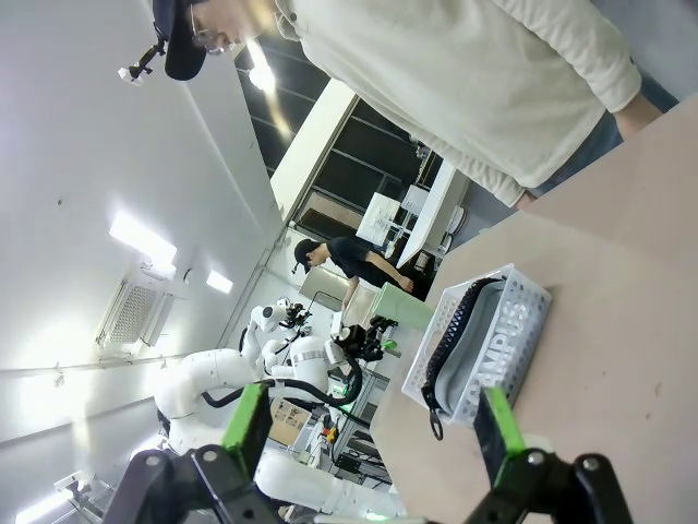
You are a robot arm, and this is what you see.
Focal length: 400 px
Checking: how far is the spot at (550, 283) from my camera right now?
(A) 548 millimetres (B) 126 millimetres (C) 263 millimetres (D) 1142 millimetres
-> (A)
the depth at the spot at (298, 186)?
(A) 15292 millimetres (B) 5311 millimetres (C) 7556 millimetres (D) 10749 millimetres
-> (B)
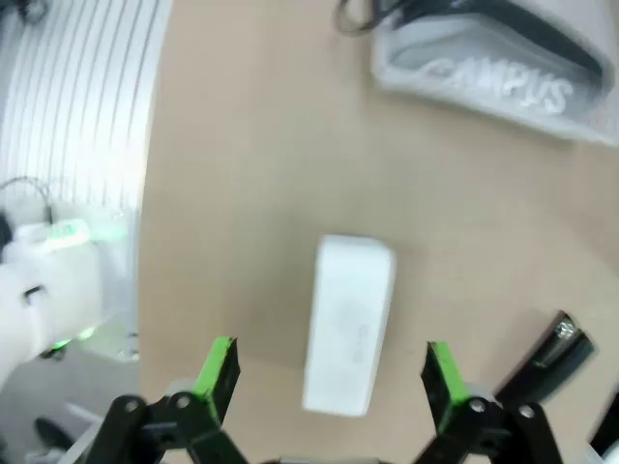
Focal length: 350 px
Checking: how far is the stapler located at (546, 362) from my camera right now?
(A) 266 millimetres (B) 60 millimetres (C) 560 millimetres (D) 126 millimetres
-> (A)
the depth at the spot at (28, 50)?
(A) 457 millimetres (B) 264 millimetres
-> (A)
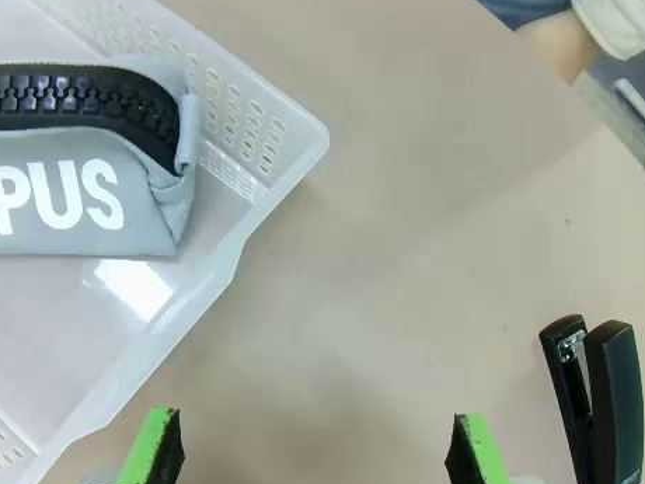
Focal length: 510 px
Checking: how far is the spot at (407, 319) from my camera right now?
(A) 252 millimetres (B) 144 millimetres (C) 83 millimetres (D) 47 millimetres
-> (A)
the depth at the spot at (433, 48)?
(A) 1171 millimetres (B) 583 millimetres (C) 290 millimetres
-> (C)
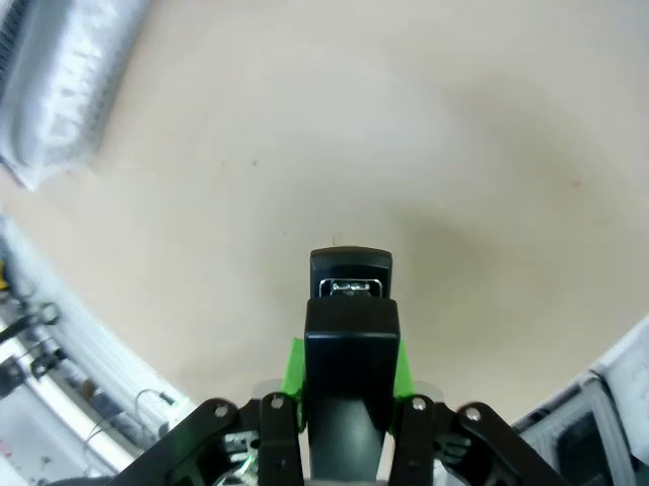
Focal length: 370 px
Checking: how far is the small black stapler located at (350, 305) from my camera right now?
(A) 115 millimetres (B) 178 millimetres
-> (A)
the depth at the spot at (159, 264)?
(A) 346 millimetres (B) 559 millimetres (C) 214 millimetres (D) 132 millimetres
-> (A)
